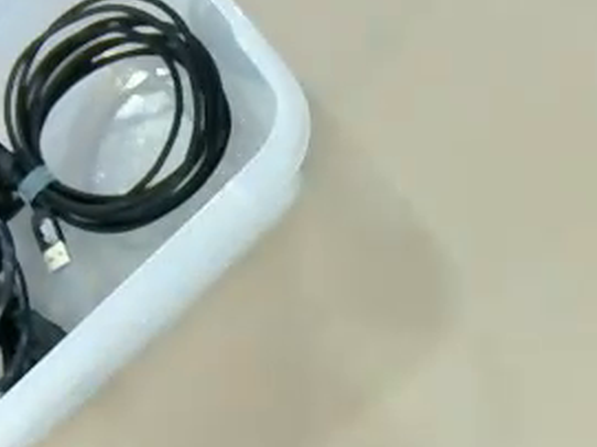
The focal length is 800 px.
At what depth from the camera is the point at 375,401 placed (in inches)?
16.09

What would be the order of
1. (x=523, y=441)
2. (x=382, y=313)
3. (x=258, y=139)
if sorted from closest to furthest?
(x=523, y=441) → (x=382, y=313) → (x=258, y=139)

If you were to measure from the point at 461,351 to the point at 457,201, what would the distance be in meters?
0.081

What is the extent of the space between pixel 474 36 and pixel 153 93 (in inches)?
7.47

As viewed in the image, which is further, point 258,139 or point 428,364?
point 258,139

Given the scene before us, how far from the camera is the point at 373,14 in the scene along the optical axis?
0.458m

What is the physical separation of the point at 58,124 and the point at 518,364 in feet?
0.994

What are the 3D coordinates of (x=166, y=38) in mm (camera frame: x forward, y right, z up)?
(426, -73, 101)

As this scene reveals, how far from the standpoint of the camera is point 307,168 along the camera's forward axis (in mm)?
444

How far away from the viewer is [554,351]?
1.299 feet

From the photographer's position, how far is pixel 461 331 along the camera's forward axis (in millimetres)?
408

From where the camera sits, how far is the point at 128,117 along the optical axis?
46.4cm

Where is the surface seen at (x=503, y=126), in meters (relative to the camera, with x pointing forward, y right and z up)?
(0.428, 0.112, 0.054)

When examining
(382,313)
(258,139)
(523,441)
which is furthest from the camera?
(258,139)

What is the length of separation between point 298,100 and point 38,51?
0.171m

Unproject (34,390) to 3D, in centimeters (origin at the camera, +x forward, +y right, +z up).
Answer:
(32.8, -11.6, -7.0)

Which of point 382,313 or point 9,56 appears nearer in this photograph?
point 382,313

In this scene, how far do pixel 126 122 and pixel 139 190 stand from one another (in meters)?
0.071

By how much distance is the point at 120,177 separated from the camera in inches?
18.05

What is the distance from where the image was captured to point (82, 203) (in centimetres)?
41.0

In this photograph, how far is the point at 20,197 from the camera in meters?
0.436

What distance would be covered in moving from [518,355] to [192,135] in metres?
0.204

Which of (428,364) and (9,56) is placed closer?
(428,364)
